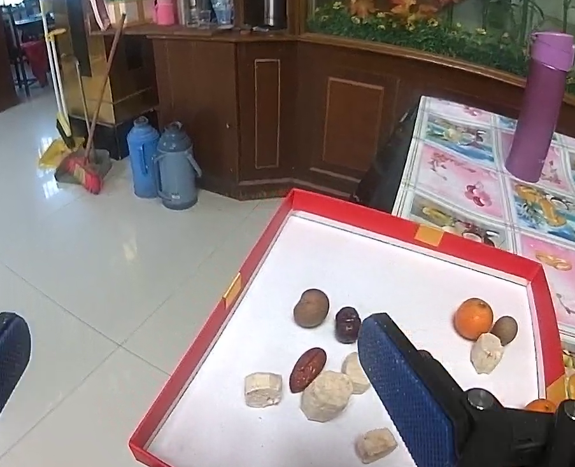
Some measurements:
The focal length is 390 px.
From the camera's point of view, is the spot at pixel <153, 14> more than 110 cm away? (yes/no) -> Yes
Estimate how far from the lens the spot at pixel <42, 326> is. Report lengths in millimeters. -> 1110 mm
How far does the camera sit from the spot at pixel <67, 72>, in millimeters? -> 1805 mm
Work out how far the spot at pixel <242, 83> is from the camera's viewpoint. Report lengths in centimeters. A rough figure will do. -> 146 cm
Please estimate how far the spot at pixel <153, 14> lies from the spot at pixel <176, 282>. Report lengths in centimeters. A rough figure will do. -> 121 cm
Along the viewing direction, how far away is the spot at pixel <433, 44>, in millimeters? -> 1270 mm
